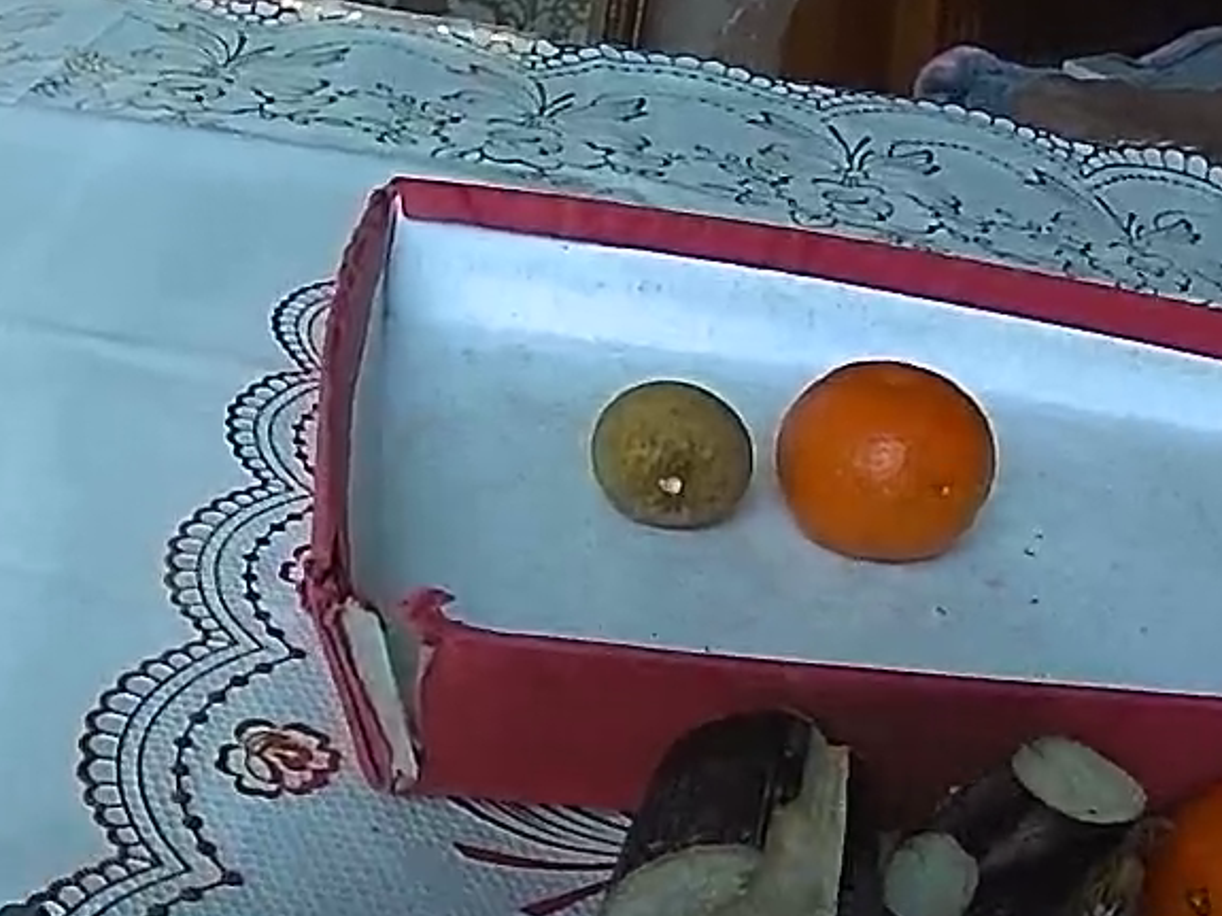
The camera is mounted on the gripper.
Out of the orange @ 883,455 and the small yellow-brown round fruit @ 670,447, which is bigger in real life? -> the orange
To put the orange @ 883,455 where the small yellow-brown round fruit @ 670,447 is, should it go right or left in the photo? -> left
